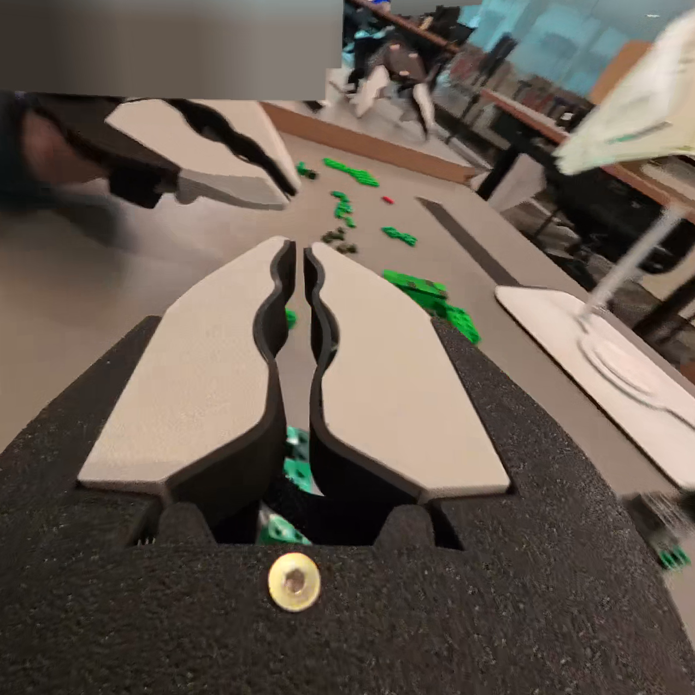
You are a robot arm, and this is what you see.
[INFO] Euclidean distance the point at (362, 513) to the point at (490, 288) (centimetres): 42.3
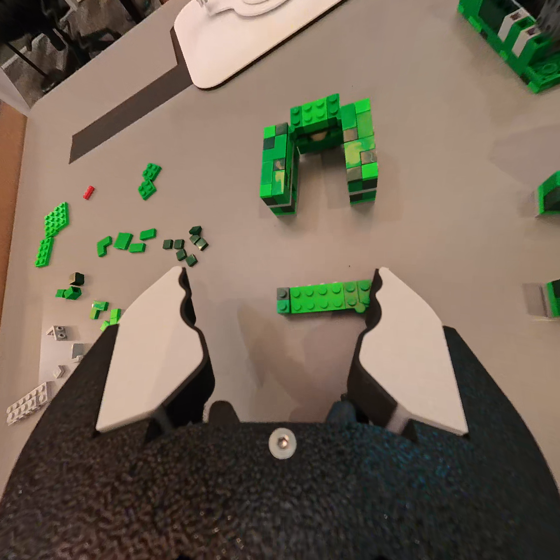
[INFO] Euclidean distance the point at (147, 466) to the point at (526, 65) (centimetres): 25.6
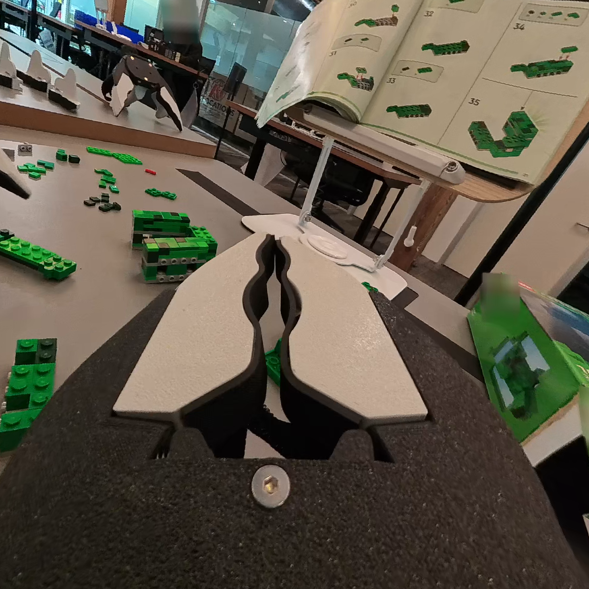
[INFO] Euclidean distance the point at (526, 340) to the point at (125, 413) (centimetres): 33.4
